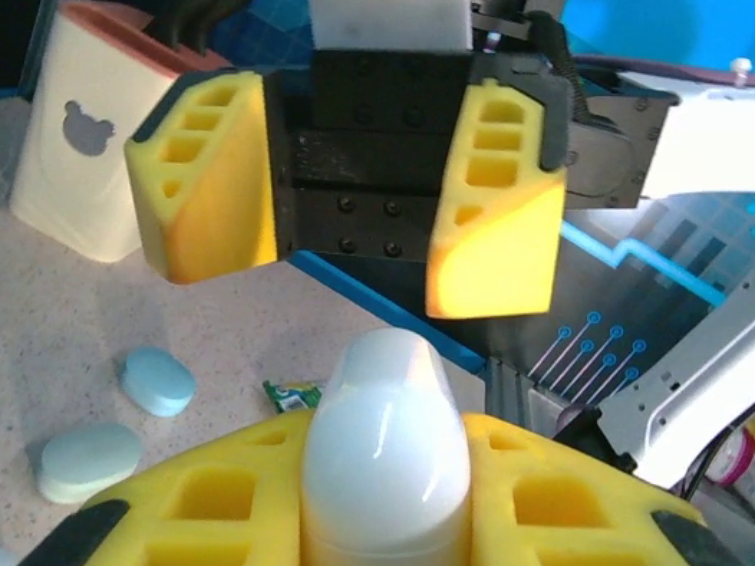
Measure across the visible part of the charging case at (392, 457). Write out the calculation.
True span ≈ 2.0 cm
Opposite edges: (303, 457), (468, 457)
Span in the image = 468 - 303 = 165 px
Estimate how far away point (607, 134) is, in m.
0.237
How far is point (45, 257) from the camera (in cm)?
49.9
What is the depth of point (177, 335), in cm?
50.5
